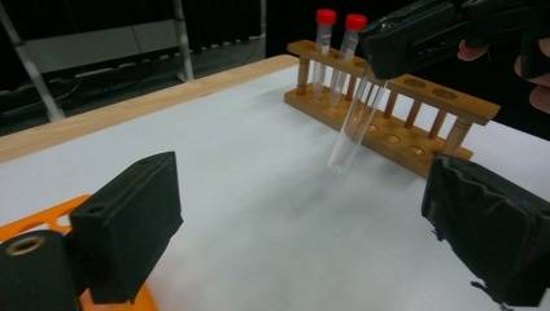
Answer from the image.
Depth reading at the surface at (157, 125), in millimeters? 360 millimeters.
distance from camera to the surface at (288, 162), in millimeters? 314 millimeters.
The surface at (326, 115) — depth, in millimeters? 372 millimeters.
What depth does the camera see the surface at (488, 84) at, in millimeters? 727 millimeters.
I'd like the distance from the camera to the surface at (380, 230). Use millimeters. 248 millimeters.
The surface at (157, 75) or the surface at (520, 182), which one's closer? The surface at (520, 182).
